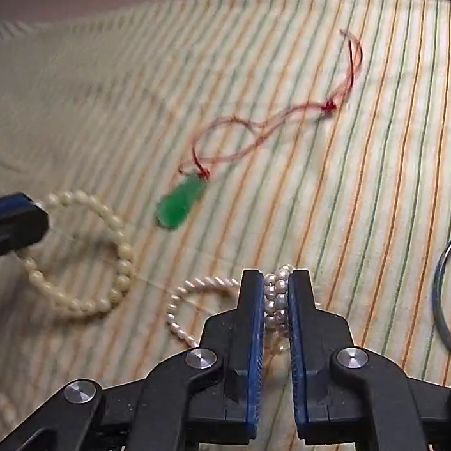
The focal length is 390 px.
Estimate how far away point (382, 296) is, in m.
0.16
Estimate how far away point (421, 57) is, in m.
0.22
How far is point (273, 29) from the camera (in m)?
0.24
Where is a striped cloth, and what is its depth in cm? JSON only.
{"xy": [411, 114], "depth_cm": 19.9}
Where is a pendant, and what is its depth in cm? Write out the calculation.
Location: (179, 204)
Edges: (160, 227), (197, 174)
Span in the image = sqrt((197 - 160)^2 + (227 - 174)^2) = 65 px
True span ≈ 3.3 cm
Depth = focal length * true span / span in the image = 390 * 3.3 / 65 = 19.8 cm
